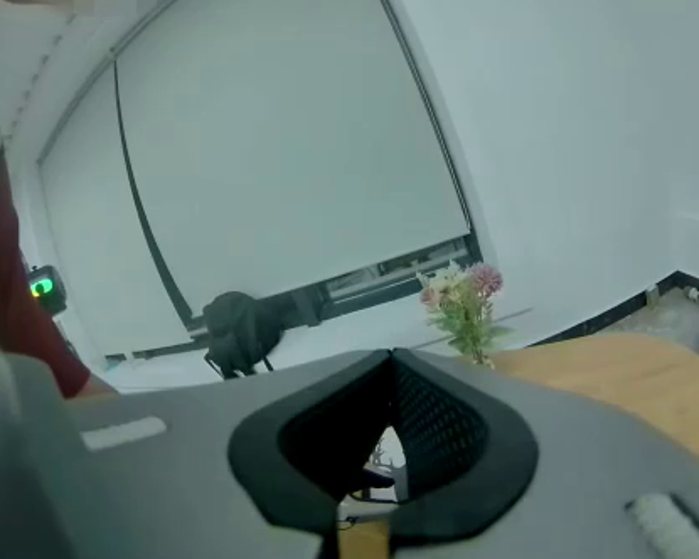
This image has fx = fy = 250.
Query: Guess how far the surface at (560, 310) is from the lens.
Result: Around 85.3 cm.
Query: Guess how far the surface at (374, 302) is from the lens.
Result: Around 133.6 cm.
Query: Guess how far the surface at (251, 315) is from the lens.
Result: Around 120.0 cm.
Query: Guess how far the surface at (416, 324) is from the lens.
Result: Around 111.6 cm.
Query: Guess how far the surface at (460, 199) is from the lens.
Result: Around 94.5 cm.
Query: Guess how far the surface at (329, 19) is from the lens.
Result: Around 75.1 cm.
